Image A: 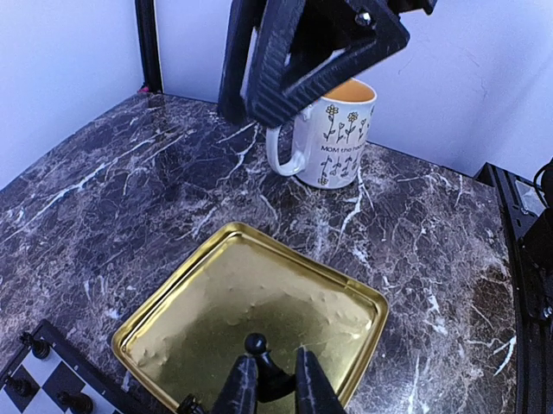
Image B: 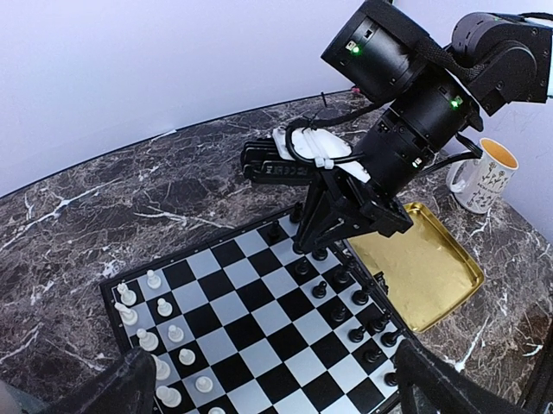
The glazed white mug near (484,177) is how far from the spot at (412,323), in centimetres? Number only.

28.9

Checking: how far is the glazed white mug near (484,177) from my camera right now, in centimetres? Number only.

41.3

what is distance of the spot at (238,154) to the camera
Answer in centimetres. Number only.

50.5

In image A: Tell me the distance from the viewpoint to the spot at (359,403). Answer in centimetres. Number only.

18.6

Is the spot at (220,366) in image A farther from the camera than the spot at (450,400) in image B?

yes

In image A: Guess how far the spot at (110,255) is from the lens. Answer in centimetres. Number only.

27.3

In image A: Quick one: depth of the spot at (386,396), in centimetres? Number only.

18.8

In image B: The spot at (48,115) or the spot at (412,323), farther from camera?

spot at (48,115)

